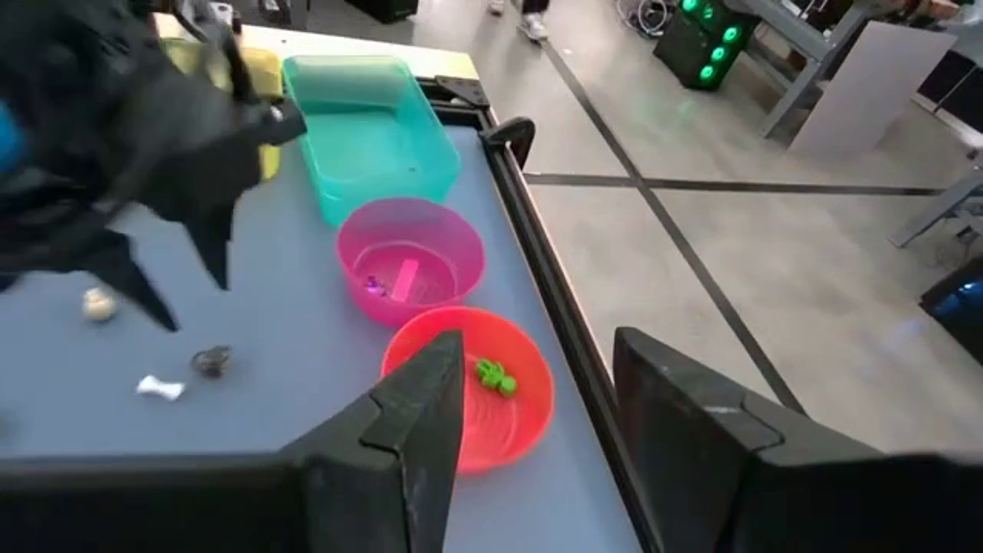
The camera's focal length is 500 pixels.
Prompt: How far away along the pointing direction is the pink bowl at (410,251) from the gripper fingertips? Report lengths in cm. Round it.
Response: 33 cm or so.

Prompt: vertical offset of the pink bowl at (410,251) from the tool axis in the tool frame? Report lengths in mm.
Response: Move 84 mm down.

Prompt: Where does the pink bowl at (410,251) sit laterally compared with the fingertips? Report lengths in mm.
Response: 83 mm to the left, approximately.

